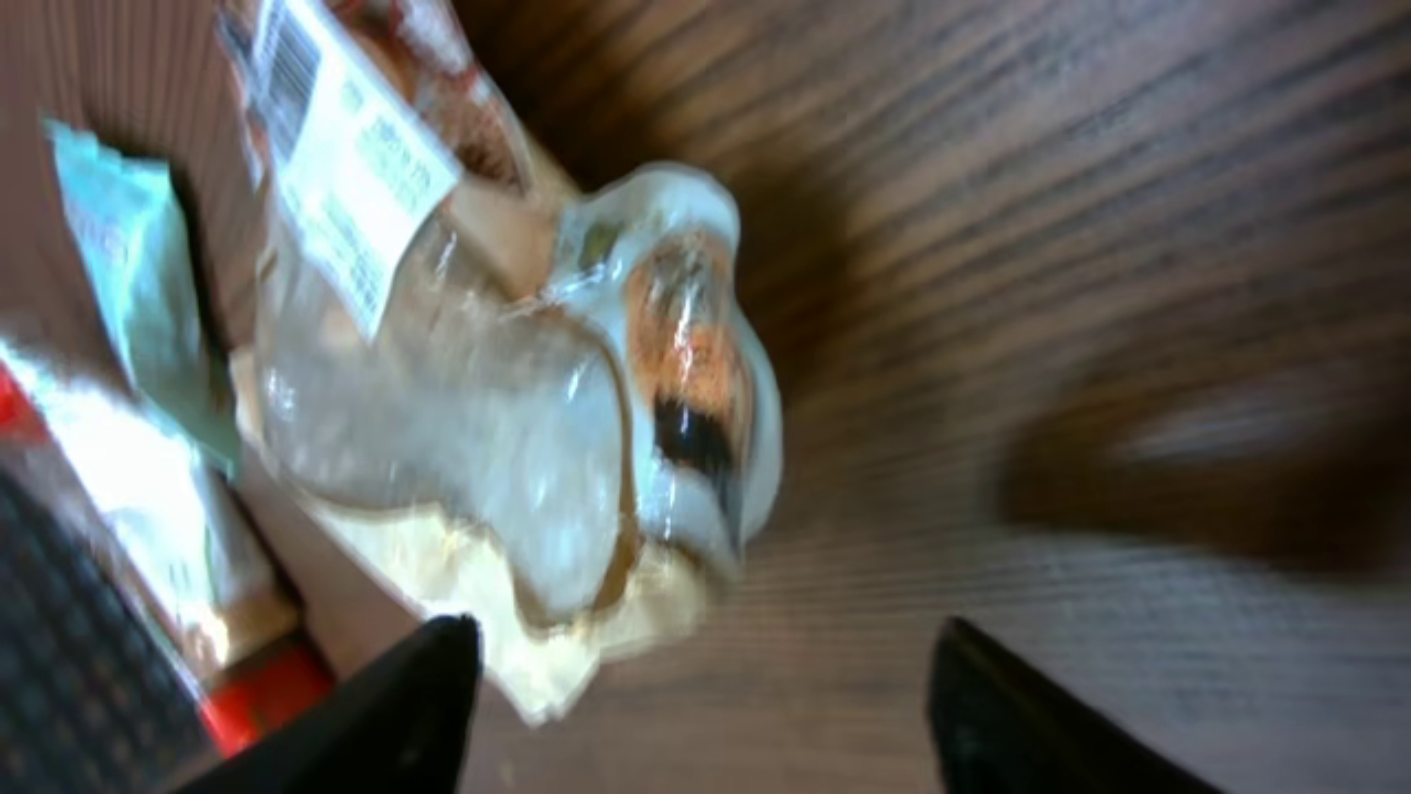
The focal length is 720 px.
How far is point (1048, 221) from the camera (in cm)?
8.3
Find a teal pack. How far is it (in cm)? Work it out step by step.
Pixel: (124, 217)
Endpoints: (103, 310), (193, 282)
Apparent span = sqrt((193 - 103)^2 + (310 - 282)^2) = 94 px
True span ≈ 3.2 cm
Depth = focal length * true span / apparent span = 720 * 3.2 / 94 = 24.5 cm
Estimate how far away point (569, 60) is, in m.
0.12
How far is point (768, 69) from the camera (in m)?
0.10
